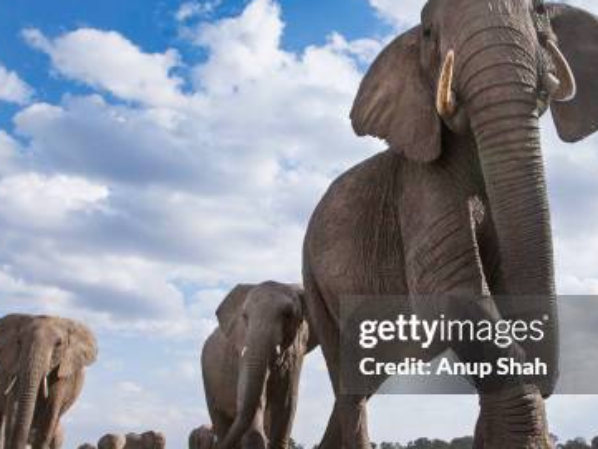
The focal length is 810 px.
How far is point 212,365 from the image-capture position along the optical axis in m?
16.6

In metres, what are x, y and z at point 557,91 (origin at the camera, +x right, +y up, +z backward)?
(2.30, 1.18, -7.37)

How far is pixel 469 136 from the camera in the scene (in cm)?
728

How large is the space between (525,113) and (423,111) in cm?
111

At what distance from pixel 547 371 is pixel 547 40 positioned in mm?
2935

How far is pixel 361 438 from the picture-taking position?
8.44 meters

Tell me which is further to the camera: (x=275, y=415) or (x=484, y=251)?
(x=275, y=415)

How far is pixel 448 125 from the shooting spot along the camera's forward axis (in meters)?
7.14

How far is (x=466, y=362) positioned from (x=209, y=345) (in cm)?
1129

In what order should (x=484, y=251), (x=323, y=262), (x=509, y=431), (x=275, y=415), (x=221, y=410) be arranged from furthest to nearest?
(x=221, y=410), (x=275, y=415), (x=323, y=262), (x=484, y=251), (x=509, y=431)

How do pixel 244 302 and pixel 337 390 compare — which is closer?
pixel 337 390

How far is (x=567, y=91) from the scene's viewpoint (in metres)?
7.33

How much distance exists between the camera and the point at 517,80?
6634 millimetres

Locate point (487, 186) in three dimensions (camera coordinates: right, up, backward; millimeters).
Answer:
(1504, 303, -6567)

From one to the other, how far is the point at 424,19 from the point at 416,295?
2.61 m

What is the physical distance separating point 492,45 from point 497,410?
291 centimetres

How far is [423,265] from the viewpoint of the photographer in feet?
23.4

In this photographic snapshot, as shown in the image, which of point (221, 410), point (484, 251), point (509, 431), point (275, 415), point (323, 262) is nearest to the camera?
point (509, 431)

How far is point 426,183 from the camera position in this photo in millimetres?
7415

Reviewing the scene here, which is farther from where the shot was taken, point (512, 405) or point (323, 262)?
point (323, 262)

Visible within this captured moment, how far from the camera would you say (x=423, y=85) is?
7572 mm

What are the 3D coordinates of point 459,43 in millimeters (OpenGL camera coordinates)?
(1356, 1529, -6961)

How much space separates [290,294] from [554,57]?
511 cm
